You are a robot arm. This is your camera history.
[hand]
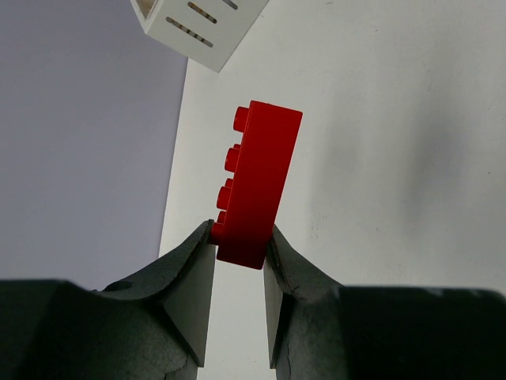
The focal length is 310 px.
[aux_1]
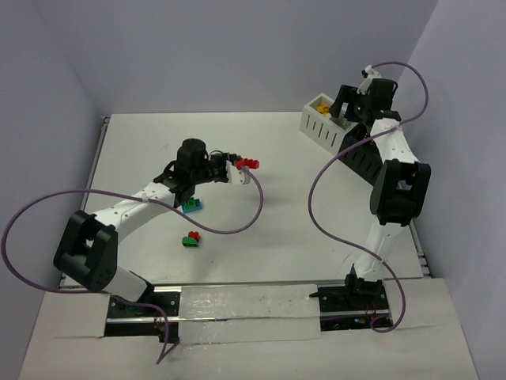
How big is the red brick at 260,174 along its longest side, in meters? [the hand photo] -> Around 0.063 m.
